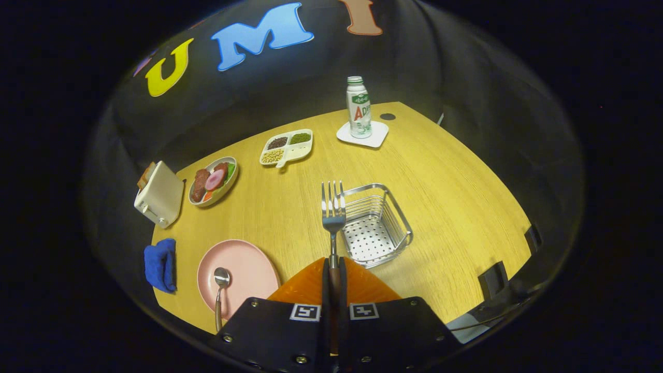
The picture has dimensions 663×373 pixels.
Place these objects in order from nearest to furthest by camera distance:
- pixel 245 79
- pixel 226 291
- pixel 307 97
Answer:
pixel 226 291 < pixel 245 79 < pixel 307 97

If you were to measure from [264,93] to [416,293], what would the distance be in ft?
2.629

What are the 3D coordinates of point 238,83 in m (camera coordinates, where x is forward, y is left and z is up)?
(0.406, 0.363, 0.453)

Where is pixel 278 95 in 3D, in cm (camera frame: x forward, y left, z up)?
(52.4, 22.5, 42.7)

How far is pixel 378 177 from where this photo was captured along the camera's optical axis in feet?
1.202

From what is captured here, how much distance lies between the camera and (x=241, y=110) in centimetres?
52.1

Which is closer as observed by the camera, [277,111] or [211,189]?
[211,189]

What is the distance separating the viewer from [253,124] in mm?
601

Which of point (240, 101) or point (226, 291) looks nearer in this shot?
point (226, 291)

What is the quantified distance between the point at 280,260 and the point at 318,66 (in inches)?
27.77

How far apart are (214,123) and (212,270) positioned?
641 millimetres

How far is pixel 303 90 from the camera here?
541 mm

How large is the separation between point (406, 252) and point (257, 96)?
2.398ft

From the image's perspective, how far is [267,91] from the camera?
49.3 centimetres

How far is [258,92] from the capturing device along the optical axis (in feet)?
1.578

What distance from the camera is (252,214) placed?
0.354m

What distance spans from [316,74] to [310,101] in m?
0.140

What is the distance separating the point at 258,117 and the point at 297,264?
647 mm

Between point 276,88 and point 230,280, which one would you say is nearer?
point 230,280

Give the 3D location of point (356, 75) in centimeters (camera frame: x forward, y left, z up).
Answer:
(51.8, -8.0, 53.5)

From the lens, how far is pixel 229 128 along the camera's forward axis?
566 mm

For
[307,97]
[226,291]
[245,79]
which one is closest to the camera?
[226,291]

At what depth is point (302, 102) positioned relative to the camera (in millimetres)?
589
